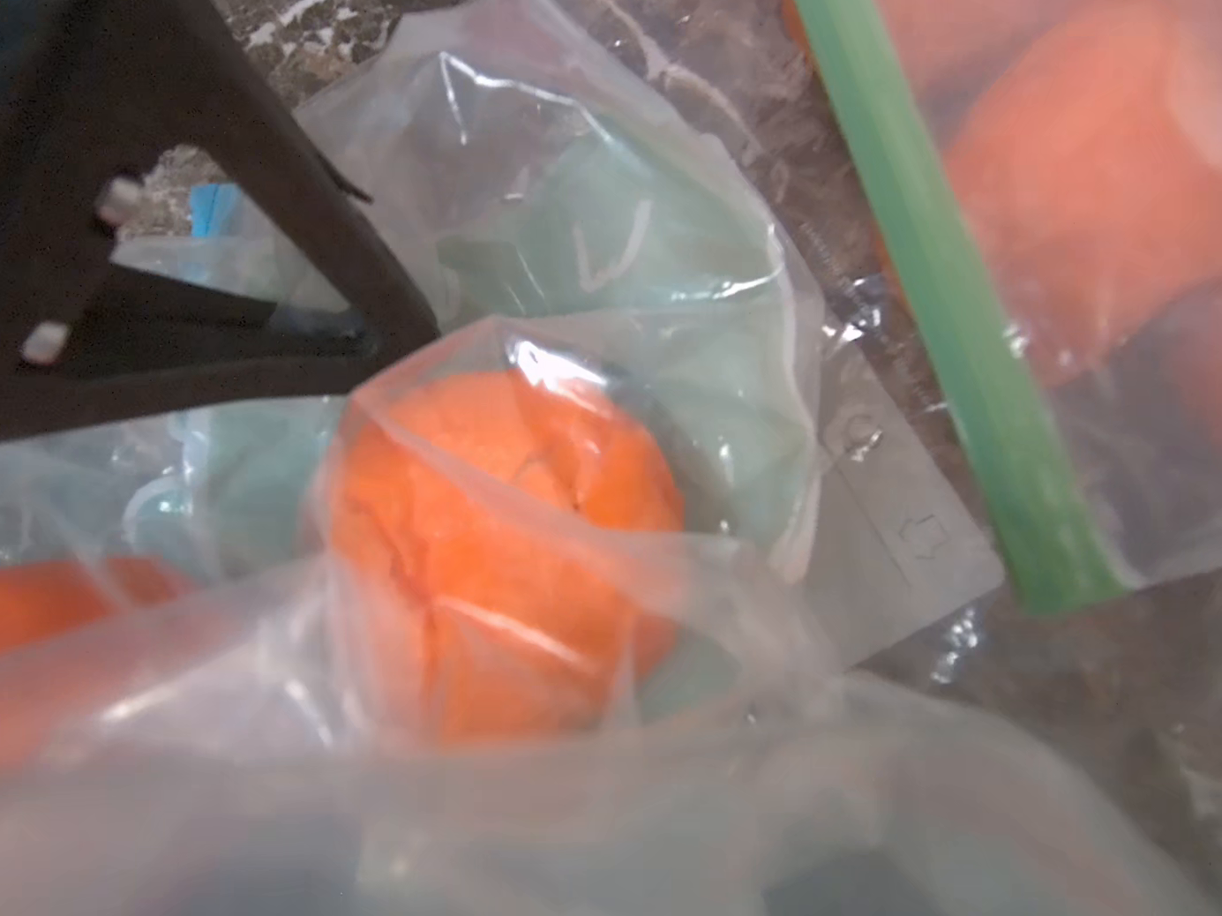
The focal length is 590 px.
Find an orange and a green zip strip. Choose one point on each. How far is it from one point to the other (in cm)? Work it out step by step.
Orange: pixel (1102, 157), depth ≈ 9.4 cm
Green zip strip: pixel (1067, 576), depth ≈ 8.3 cm
Gap in the image plane ≈ 6.1 cm
Depth gap = 9.4 - 8.3 = 1.1 cm
Distance = √(gap in the image plane² + depth gap²) = √(6.1² + 1.1²) = 6.2 cm
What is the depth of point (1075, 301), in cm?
9.1
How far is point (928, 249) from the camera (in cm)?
9.6
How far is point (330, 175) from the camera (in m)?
0.09
